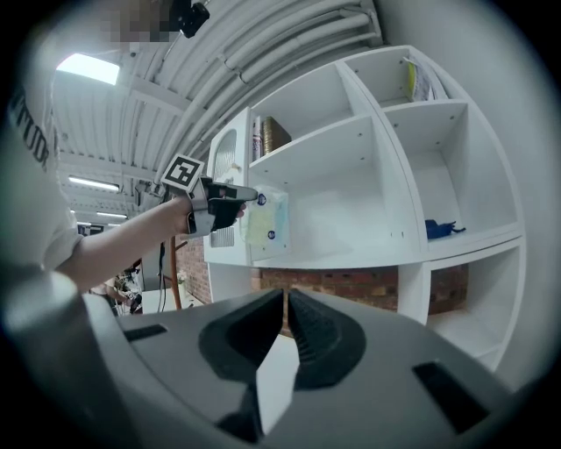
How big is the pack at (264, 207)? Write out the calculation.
Actual size ≈ 15.0 cm
Edge pixels: (264, 185), (264, 245)
Apparent size = 245 - 185 = 60 px
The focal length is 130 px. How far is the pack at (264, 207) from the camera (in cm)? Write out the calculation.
Distance = focal length * actual size / apparent size = 130 * 15.0 / 60 = 32.5 cm
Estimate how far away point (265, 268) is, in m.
0.752
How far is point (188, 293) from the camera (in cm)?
141.1
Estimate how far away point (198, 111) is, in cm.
100.7
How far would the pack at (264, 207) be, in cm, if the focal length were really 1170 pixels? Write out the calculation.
Distance = focal length * actual size / apparent size = 1170 * 15.0 / 60 = 292.5 cm
